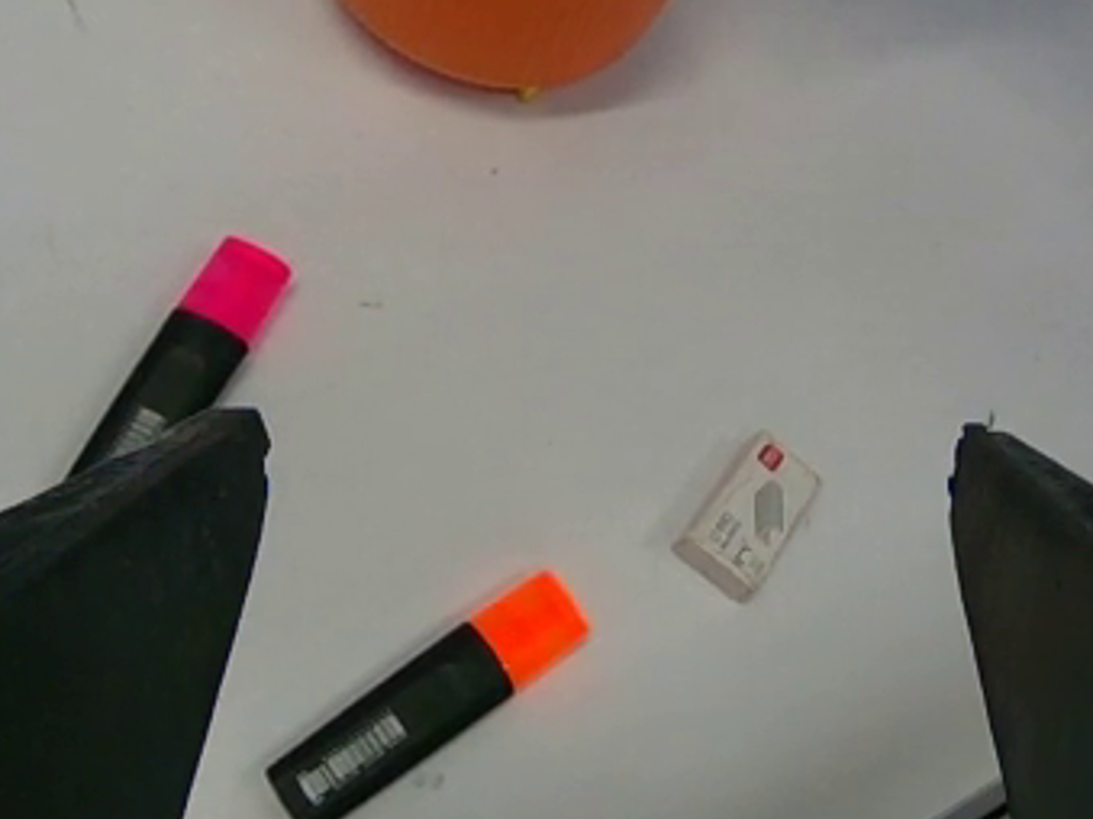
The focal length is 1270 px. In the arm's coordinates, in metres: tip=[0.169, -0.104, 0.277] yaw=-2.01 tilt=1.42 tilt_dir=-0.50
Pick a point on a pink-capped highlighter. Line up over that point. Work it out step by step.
Pink-capped highlighter: pixel (204, 343)
Spot straight below the gripper: (309, 787)
Offset right in the picture ~ -0.052 m
Offset up in the picture ~ 0.128 m
Picture right, in the arm's axes = (cos(yaw), sin(yaw)) = (cos(-2.01), sin(-2.01)) = (-0.425, -0.905)
Picture up, in the arm's axes = (-sin(yaw), cos(yaw)) = (0.905, -0.425)
Move = offset right * picture right + offset up * picture up = -0.052 * (-0.425, -0.905) + 0.128 * (0.905, -0.425) = (0.138, -0.007) m
Goal = tip + move = (0.169, -0.104) + (0.138, -0.007) = (0.307, -0.111) m
Length of the move = sqrt(0.138**2 + (-0.007)**2) = 0.138 m
Lined up before moving (within 0.02 m)? 0.138 >= 0.02, so no
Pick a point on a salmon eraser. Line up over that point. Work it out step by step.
Salmon eraser: pixel (733, 543)
Spot straight below the gripper: (309, 787)
Offset right in the picture ~ 0.135 m
Offset up in the picture ~ 0.092 m
Picture right, in the arm's axes = (cos(yaw), sin(yaw)) = (cos(-2.01), sin(-2.01)) = (-0.425, -0.905)
Picture up, in the arm's axes = (-sin(yaw), cos(yaw)) = (0.905, -0.425)
Move = offset right * picture right + offset up * picture up = 0.135 * (-0.425, -0.905) + 0.092 * (0.905, -0.425) = (0.026, -0.161) m
Goal = tip + move = (0.169, -0.104) + (0.026, -0.161) = (0.195, -0.265) m
Length of the move = sqrt(0.026**2 + (-0.161)**2) = 0.163 m
Lined up before moving (within 0.02 m)? 0.163 >= 0.02, so no
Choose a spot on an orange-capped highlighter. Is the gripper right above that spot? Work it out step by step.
Orange-capped highlighter: pixel (475, 665)
Spot straight below the gripper: (309, 787)
Offset right in the picture ~ 0.044 m
Offset up in the picture ~ 0.037 m
Picture right, in the arm's axes = (cos(yaw), sin(yaw)) = (cos(-2.01), sin(-2.01)) = (-0.425, -0.905)
Picture up, in the arm's axes = (-sin(yaw), cos(yaw)) = (0.905, -0.425)
Move = offset right * picture right + offset up * picture up = 0.044 * (-0.425, -0.905) + 0.037 * (0.905, -0.425) = (0.015, -0.056) m
Goal = tip + move = (0.169, -0.104) + (0.015, -0.056) = (0.184, -0.160) m
Length of the move = sqrt(0.015**2 + (-0.056)**2) = 0.058 m
Lined up (within 0.02 m)? 0.058 >= 0.02, so no
